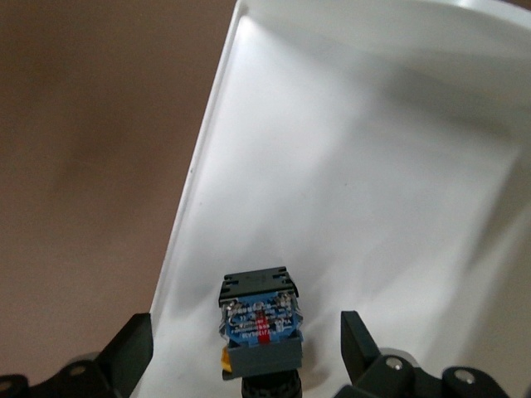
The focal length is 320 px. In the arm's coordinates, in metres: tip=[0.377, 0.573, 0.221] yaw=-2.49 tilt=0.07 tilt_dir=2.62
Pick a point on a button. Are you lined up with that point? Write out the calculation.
Button: at (258, 322)
Where the gripper would land: (246, 317)
Error right in the image ≈ 0.006 m
Error up in the image ≈ 0.004 m
Image right, in the arm's axes = (cos(yaw), sin(yaw)) = (cos(-2.49), sin(-2.49)) = (-0.795, -0.606)
Image up, in the arm's axes = (-sin(yaw), cos(yaw)) = (0.606, -0.795)
Move = error right × image right + error up × image up = 0.006 × (-0.795, -0.606) + 0.004 × (0.606, -0.795) = (-0.002, -0.007) m
Target = tip + move = (0.377, 0.573) + (-0.002, -0.007) = (0.375, 0.566) m
Length of the move = √((-0.002)² + (-0.007)²) = 0.007 m
Lined up (within 0.02 m)? 0.007 < 0.02, so yes
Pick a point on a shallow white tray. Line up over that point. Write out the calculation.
Shallow white tray: at (357, 166)
Where the gripper would land: (246, 317)
Error right in the image ≈ 0.061 m
Error up in the image ≈ 0.075 m
Image right, in the arm's axes = (cos(yaw), sin(yaw)) = (cos(-2.49), sin(-2.49)) = (-0.795, -0.606)
Image up, in the arm's axes = (-sin(yaw), cos(yaw)) = (0.606, -0.795)
Move = error right × image right + error up × image up = 0.061 × (-0.795, -0.606) + 0.075 × (0.606, -0.795) = (-0.003, -0.097) m
Target = tip + move = (0.377, 0.573) + (-0.003, -0.097) = (0.374, 0.476) m
Length of the move = √((-0.003)² + (-0.097)²) = 0.097 m
Lined up already (within 0.02 m)? 0.097 ≥ 0.02, so no
